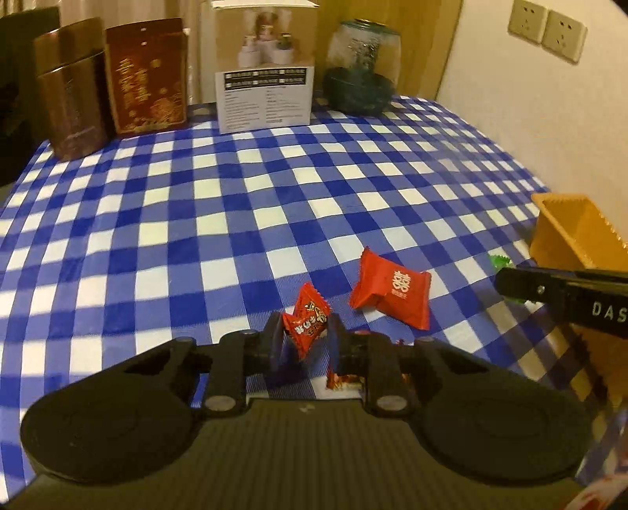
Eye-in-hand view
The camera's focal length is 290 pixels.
How far into the scene is point (389,200), counting from the camera?
A: 45.4 cm
B: 13.2 cm
C: 19.9 cm
D: 30.0 cm
Answer: D
How far into the scene is point (515,150), counting from the camera?
A: 76.7 cm
B: 15.3 cm
C: 26.2 cm
D: 44.9 cm
Answer: D
How far into the scene is point (191,345), counting from the camera?
A: 8.9 cm
B: 12.8 cm
Answer: A
How far into the scene is point (244,230), counting from the camera?
A: 16.4 cm
B: 25.1 cm
Answer: B
How far into the scene is point (447,136), counting from the camera?
A: 45.4 cm
B: 25.3 cm
Answer: A
How far into the scene is point (108,70), counting from the camera?
A: 26.1 cm
B: 53.3 cm
Answer: A
what's the real distance point (108,70) to point (447,136)
A: 54.3 cm
B: 91.6 cm
Answer: A
How far off is point (463,30) from whoever took this picture?
A: 45.1 cm
B: 93.0 cm
C: 21.9 cm
D: 10.6 cm
Answer: A
